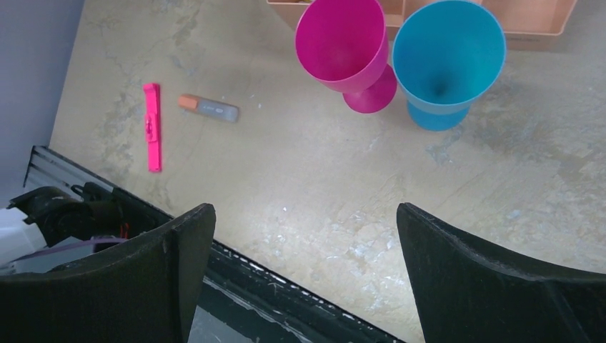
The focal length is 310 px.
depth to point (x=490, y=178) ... 0.37 metres
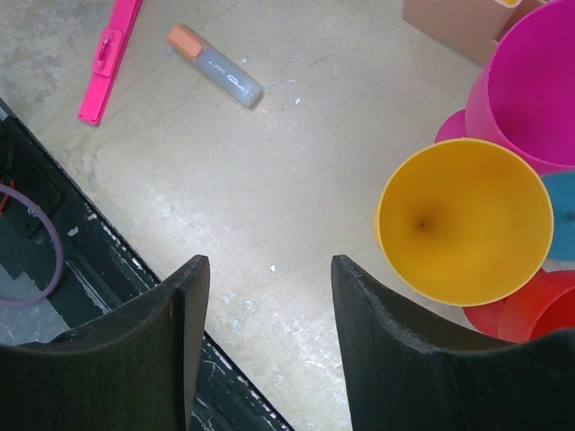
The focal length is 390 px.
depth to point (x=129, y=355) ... 0.07 metres
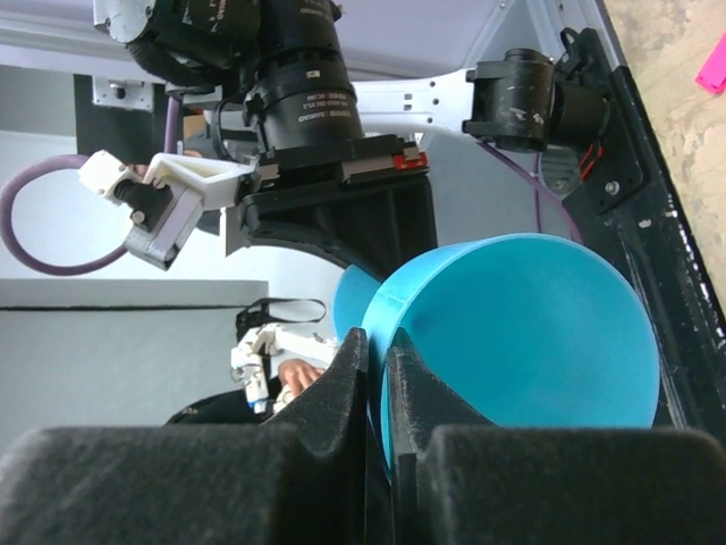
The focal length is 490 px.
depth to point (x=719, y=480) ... 0.03 metres
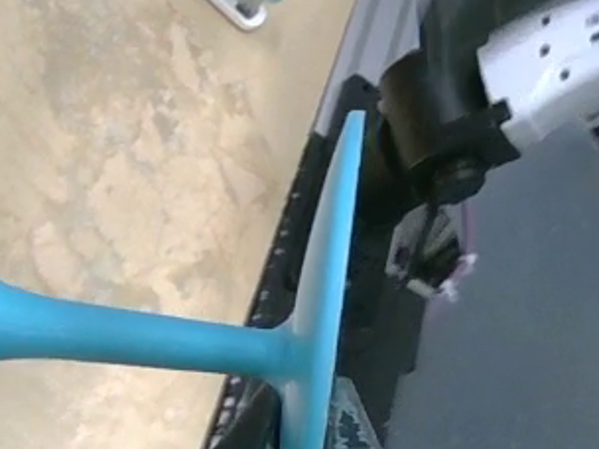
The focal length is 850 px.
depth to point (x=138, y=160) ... 0.52 metres
